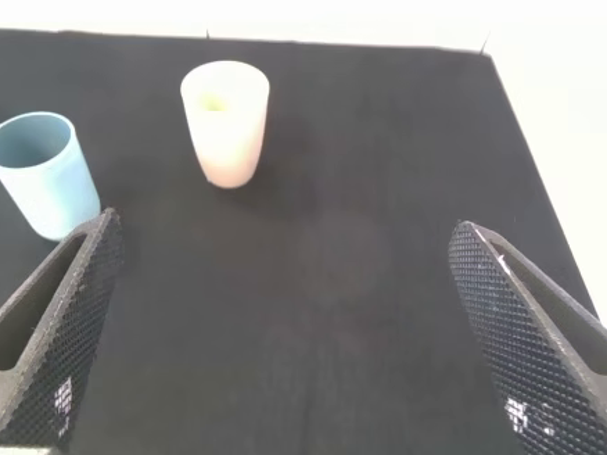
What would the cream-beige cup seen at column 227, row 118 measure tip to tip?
12.1 cm
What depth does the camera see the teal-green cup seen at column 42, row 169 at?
35.1 cm
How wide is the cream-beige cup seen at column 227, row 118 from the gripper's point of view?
7.1 cm
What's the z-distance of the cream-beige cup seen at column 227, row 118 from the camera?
38.8 cm
